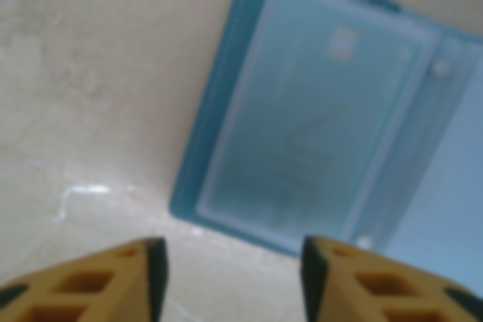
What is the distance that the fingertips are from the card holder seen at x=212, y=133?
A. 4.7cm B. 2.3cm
A.
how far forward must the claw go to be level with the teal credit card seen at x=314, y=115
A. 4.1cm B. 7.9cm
A.
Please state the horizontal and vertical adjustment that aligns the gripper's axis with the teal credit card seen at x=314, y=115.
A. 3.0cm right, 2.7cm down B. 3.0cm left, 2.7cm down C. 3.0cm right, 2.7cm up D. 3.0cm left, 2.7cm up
C.
